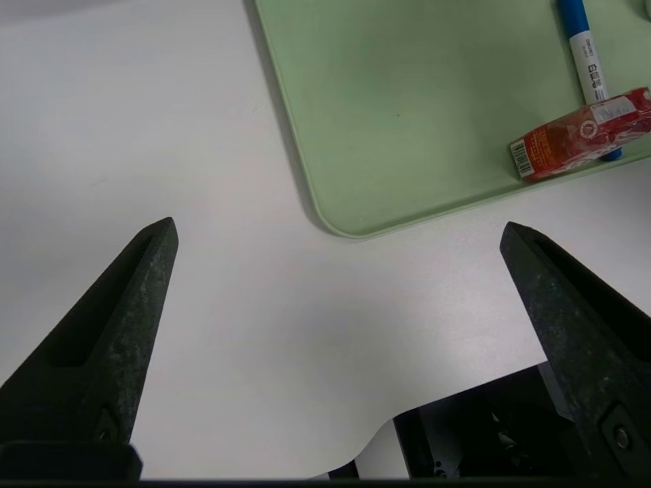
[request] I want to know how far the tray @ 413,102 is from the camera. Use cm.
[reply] 35.5 cm
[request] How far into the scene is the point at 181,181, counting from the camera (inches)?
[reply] 12.7 in
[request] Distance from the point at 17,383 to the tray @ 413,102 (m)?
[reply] 0.340 m
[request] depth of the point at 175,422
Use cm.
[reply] 31.7 cm
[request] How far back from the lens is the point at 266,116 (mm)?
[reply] 336 mm
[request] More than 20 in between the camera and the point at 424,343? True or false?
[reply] False
